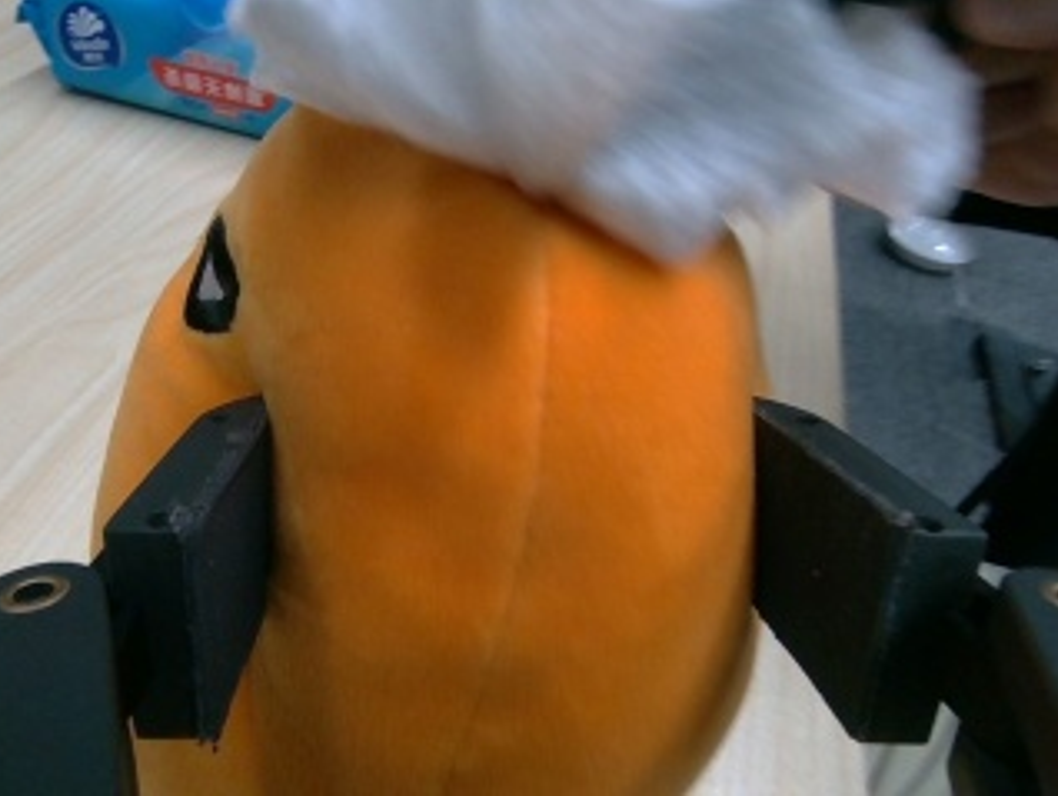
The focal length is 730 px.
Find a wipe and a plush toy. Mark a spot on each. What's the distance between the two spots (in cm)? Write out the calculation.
Wipe: pixel (667, 111), depth ≈ 8.1 cm
Plush toy: pixel (494, 358), depth ≈ 7.2 cm
Gap in the image plane ≈ 3.5 cm
Depth gap = 8.1 − 7.2 = 0.9 cm
Distance = √(gap in the image plane² + depth gap²) = √(3.5² + 0.9²) = 3.6 cm
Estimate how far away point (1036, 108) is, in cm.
14.7
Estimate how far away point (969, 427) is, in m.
1.09
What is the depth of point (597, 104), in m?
0.08
